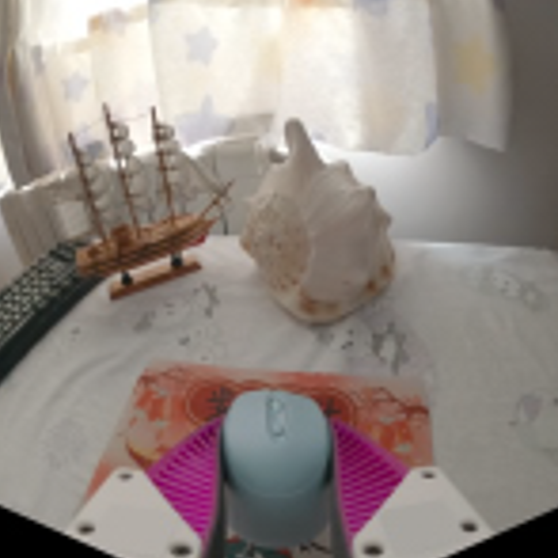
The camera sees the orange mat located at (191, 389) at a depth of 10.9in.
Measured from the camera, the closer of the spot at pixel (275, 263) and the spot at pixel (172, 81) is the spot at pixel (275, 263).
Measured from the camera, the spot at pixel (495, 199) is 24.3in away.
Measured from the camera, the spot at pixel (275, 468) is 4.2in away.
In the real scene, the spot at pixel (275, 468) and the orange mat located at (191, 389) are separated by 7.4in, point to point.
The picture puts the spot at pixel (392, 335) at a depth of 12.5in.
